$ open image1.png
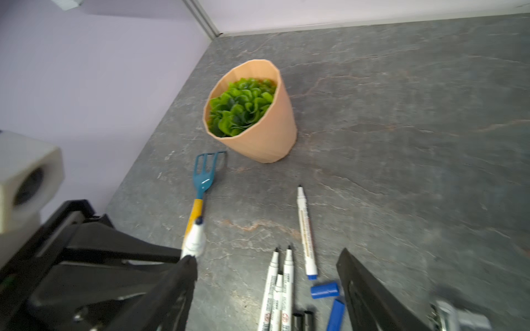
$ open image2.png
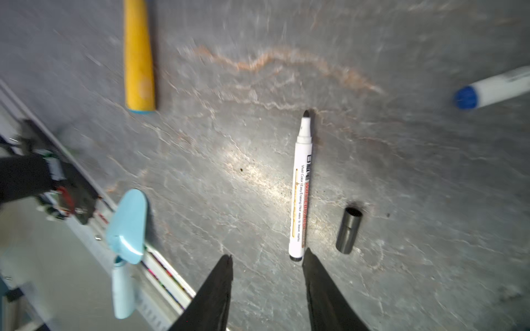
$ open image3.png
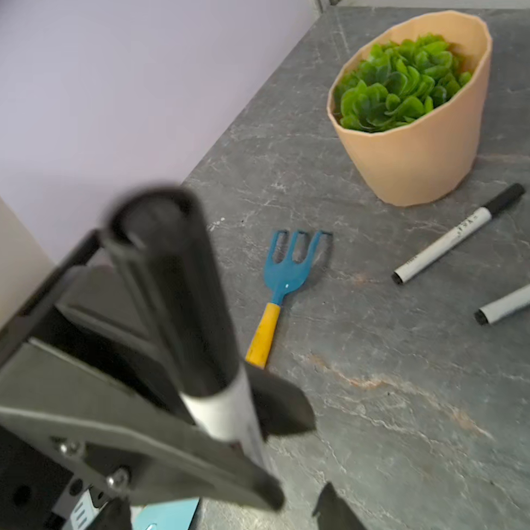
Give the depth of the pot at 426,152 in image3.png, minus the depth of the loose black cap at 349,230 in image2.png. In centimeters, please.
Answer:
18.6 cm.
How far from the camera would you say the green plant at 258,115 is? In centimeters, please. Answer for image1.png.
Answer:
26.1 cm.
